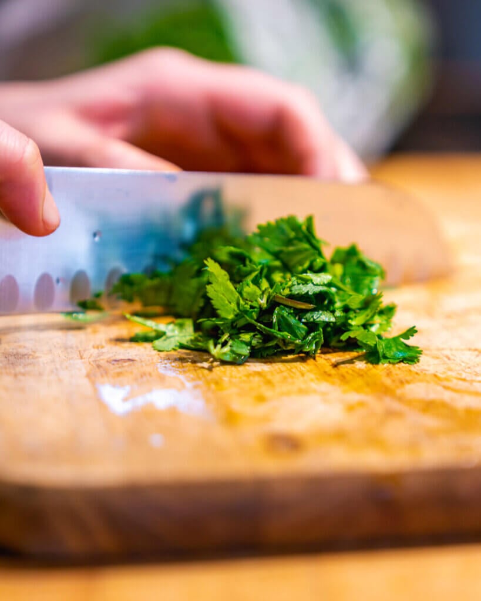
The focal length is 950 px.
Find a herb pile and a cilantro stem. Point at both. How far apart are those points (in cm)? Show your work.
Herb pile: at (268, 298), depth ~ 29.5 cm
Cilantro stem: at (293, 303), depth ~ 29.3 cm
Gap in the image plane ~ 0.8 cm
Depth gap = 29.5 - 29.3 = 0.2 cm
Total distance = sqrt(gap in the image plane**2 + depth gap**2) = sqrt(0.8**2 + 0.2**2) = 0.8 cm
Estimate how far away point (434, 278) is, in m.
0.402
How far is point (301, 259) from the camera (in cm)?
31.8
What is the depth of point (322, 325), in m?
0.295
